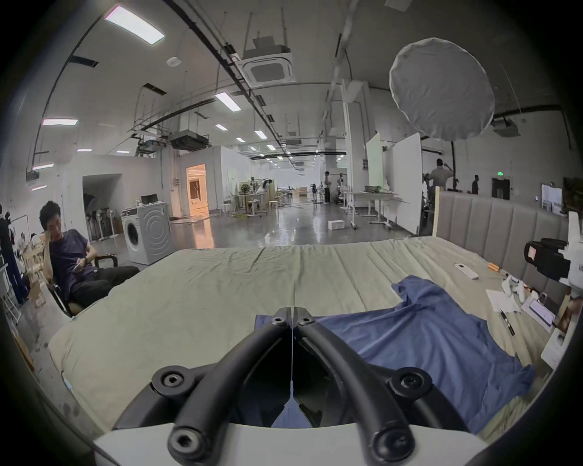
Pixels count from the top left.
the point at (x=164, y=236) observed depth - 2.21 meters
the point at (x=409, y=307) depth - 0.41 meters
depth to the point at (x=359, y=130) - 5.12 meters
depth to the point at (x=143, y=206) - 1.80 meters
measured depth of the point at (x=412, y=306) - 0.41 meters
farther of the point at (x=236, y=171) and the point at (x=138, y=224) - the point at (x=236, y=171)
